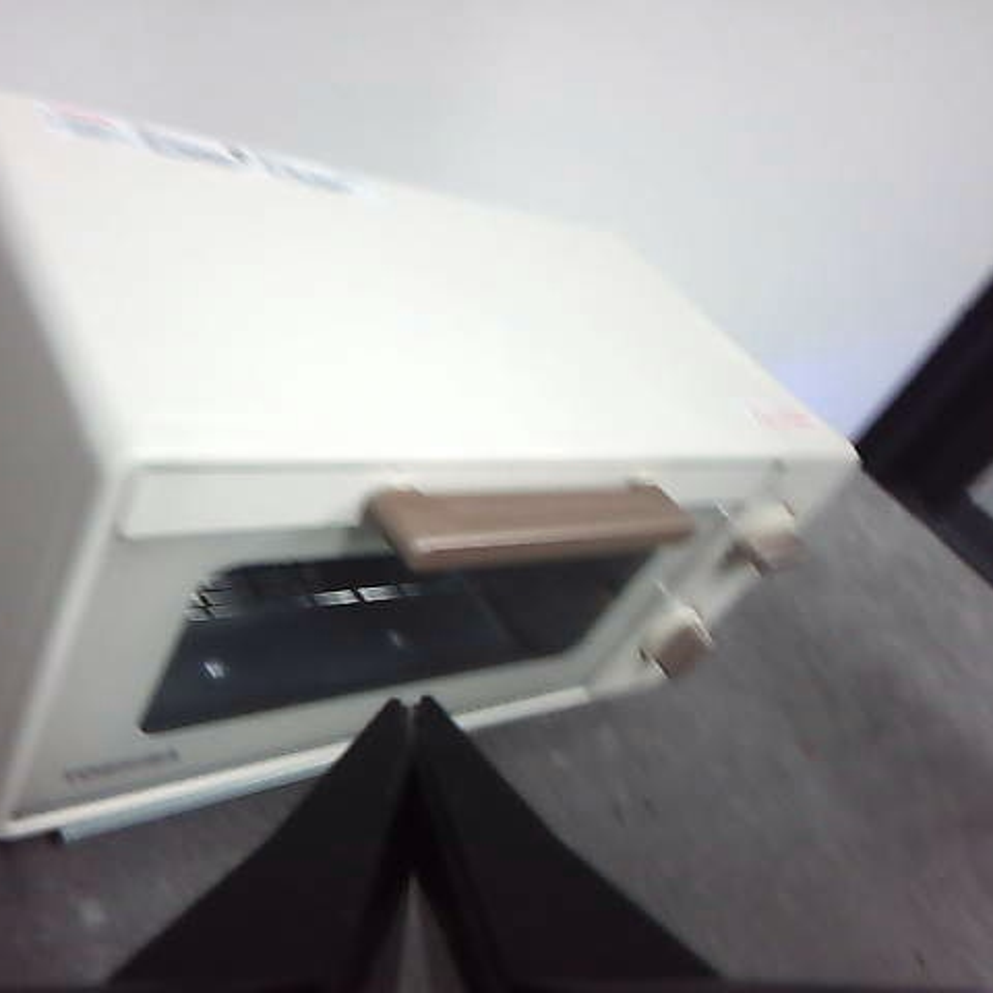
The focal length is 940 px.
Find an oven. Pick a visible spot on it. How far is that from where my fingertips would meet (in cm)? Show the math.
Where the fingertips would meet: at (420, 723), depth ≈ 12.3 cm
Oven: at (315, 414), depth ≈ 27.1 cm
Forward = object depth - fingertip depth = 27.1 - 12.3 = 14.8 cm
Right of the fingertips ≈ -2.9 cm
Down from the fingertips ≈ -5.4 cm
Distance = sqrt(forward^2 + right^2 + down^2) = sqrt(14.8^2 + (-2.9)^2 + (-5.4)^2) = 16.0 cm
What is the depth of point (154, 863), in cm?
37.0
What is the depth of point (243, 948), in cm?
7.1
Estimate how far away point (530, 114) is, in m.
0.78
